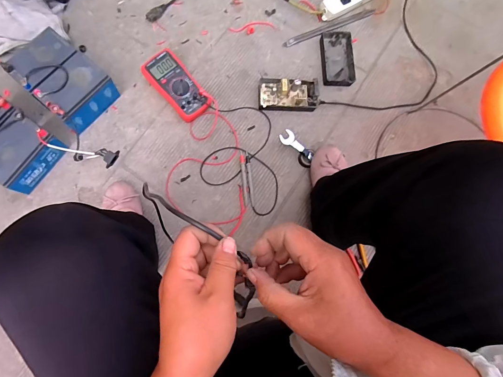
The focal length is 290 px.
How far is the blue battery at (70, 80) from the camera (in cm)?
72.7
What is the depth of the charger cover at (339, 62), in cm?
80.0
